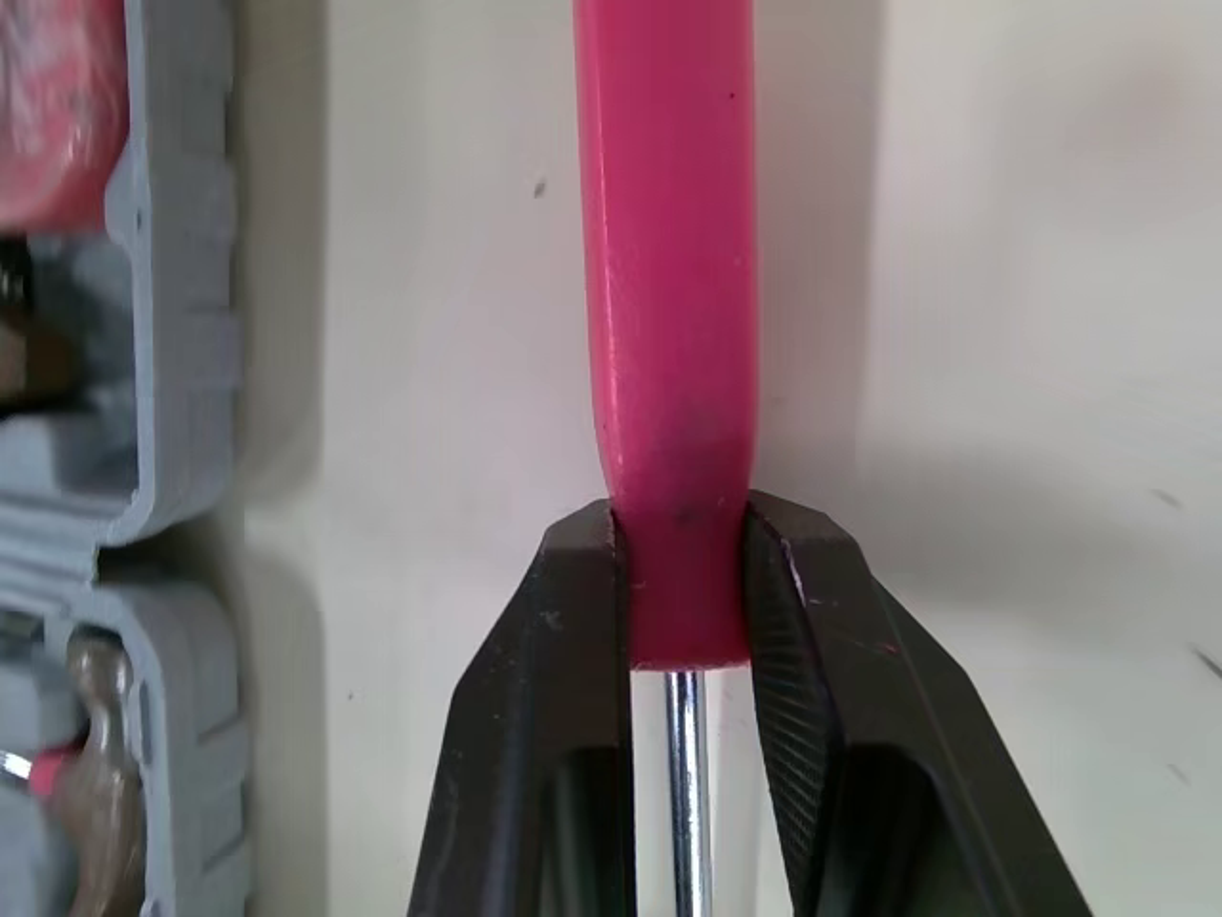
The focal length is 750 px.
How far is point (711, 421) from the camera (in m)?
0.086
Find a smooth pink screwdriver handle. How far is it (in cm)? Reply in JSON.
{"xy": [663, 65], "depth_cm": 8.0}
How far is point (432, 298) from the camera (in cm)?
11.3
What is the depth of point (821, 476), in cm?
9.9
